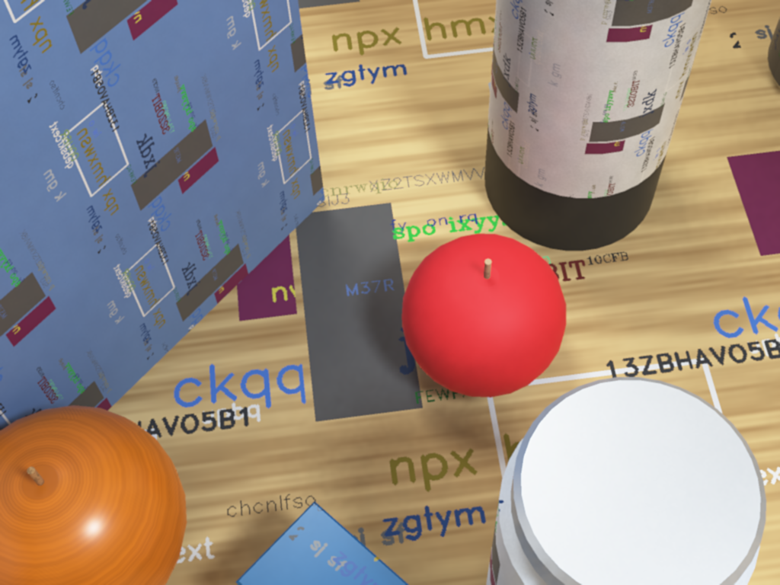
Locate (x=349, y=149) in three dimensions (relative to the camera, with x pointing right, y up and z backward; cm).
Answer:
(-1.9, 6.6, -53.0)

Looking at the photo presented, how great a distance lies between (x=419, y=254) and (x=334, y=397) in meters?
0.076

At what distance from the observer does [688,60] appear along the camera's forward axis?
41.6 centimetres

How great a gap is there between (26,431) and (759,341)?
0.289 metres

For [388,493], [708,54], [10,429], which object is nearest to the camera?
[10,429]

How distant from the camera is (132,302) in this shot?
43.4 centimetres

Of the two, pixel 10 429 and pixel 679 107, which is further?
pixel 679 107

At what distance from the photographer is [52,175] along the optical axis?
1.165ft

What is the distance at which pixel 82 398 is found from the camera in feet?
1.459

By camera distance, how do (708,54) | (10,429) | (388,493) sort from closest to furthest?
(10,429) → (388,493) → (708,54)

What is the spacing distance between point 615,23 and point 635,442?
14.6 centimetres

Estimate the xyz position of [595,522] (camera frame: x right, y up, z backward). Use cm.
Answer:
(5.3, -6.0, -29.9)

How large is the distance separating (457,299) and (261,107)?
0.102 meters

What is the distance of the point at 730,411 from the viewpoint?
45.8 centimetres

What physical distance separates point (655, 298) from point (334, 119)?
0.170 meters

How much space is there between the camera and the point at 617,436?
0.311 metres

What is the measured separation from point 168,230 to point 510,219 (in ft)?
0.502

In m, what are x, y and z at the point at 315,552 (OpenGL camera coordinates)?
(-0.025, -0.088, -0.390)

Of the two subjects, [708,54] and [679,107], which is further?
[708,54]

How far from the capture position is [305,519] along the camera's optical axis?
15.58 inches

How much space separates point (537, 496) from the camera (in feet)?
0.995

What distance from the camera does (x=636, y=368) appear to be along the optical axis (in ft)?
1.539

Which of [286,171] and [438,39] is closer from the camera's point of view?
[286,171]
